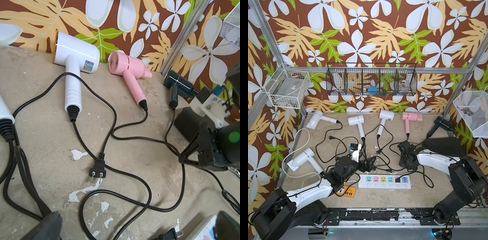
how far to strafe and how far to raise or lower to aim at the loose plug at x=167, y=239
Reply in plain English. 4.4 centimeters to the right and 16.5 centimeters down.
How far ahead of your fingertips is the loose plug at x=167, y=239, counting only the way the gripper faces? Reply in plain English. Around 8.8 centimeters forward.
